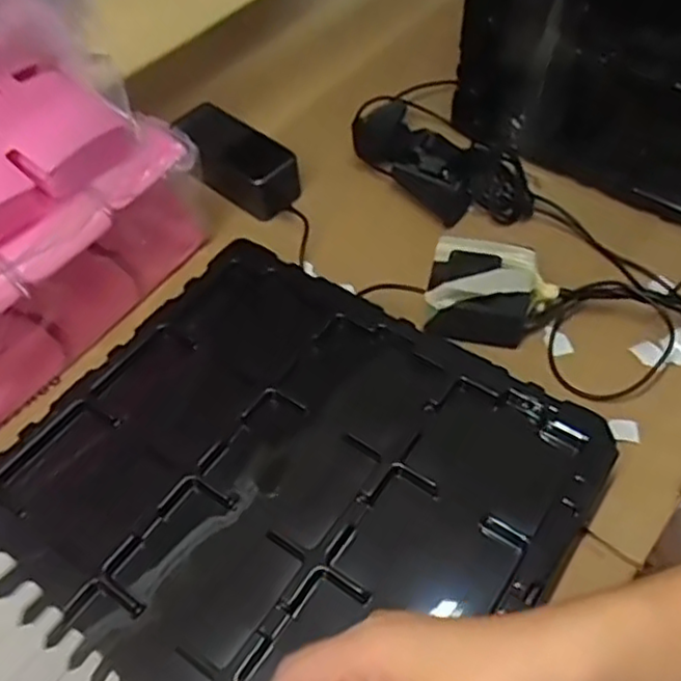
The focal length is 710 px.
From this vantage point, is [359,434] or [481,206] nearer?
[359,434]

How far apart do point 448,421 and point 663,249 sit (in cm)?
28.6

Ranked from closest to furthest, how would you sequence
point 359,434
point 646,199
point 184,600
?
point 184,600, point 359,434, point 646,199

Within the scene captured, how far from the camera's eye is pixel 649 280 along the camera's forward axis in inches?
22.89

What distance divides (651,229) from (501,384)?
0.814ft

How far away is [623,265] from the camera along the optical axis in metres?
0.590

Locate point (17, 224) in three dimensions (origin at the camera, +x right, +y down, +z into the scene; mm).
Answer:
(-220, -79, 481)

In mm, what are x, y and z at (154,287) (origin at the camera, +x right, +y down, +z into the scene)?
(-159, -46, 604)

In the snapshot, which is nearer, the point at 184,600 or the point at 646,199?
the point at 184,600

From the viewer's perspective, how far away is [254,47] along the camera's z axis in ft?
3.085

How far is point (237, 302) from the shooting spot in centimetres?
54.2

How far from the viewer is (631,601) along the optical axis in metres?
0.337

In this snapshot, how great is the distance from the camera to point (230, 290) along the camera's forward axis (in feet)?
1.802

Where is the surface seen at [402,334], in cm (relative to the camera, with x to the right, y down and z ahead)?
(4.5, -0.4, 52.0)

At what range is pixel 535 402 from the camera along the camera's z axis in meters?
0.480

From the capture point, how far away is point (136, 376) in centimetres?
51.1

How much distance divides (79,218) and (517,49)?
39.7 cm

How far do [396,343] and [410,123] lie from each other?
293 mm

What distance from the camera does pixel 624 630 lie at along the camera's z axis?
0.327m

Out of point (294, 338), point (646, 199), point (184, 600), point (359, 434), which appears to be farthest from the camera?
point (646, 199)

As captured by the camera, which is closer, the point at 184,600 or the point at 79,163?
the point at 184,600

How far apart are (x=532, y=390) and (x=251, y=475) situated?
19.8 centimetres

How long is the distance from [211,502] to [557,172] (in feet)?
1.428
